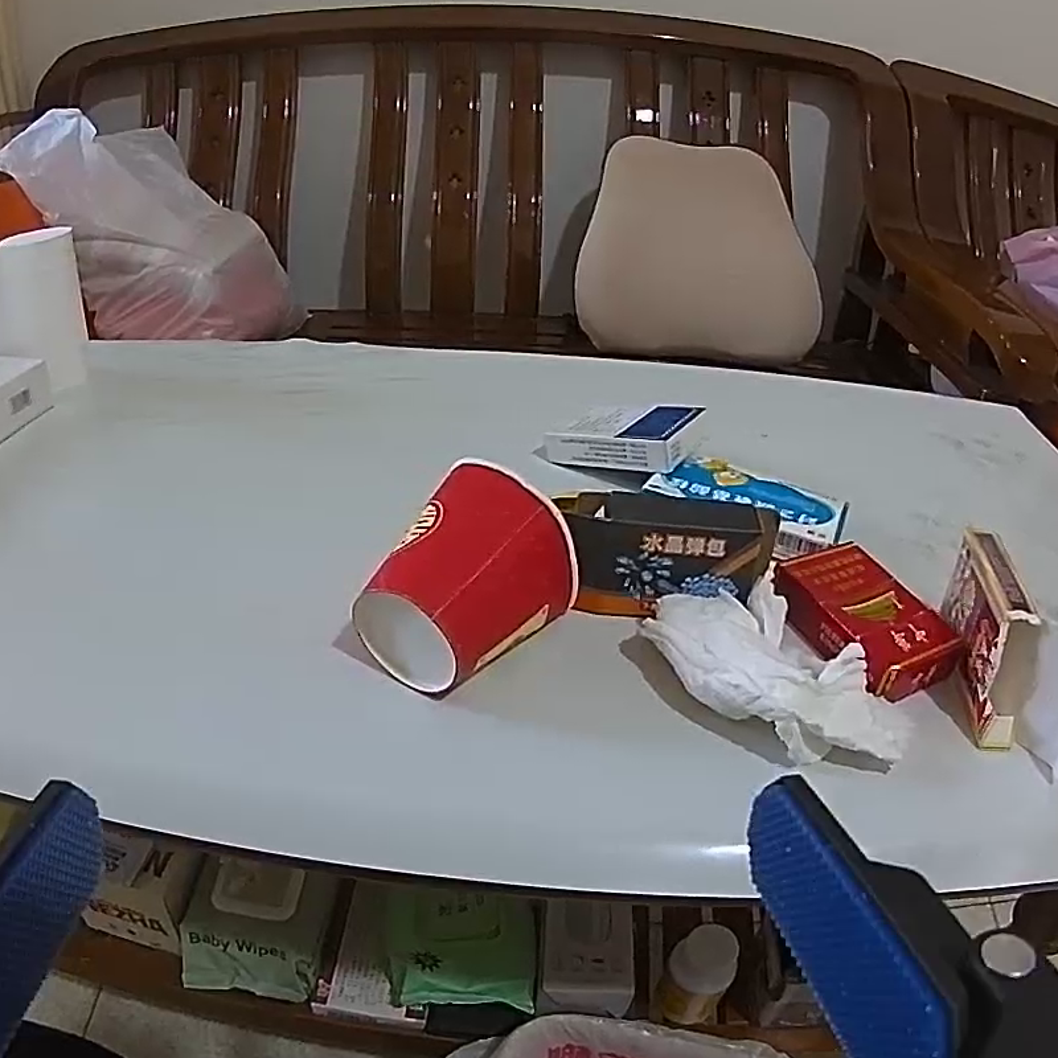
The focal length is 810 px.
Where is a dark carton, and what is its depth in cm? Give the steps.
Pixel: (676, 557)
Opposite edges: (663, 596), (667, 497)
Span in pixels = sqrt((667 - 663)^2 + (596 - 497)^2) = 99 px
True span: about 4.5 cm
Depth = focal length * true span / span in pixels = 810 * 4.5 / 99 = 36.8 cm
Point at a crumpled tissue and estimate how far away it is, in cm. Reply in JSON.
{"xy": [775, 677], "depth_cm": 29.1}
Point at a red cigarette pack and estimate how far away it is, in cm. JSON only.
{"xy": [866, 616], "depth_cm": 33.6}
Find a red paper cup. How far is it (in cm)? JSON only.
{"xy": [471, 593], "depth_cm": 31.8}
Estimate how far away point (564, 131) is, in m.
1.352
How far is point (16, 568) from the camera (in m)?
0.413
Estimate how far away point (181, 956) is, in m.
0.533
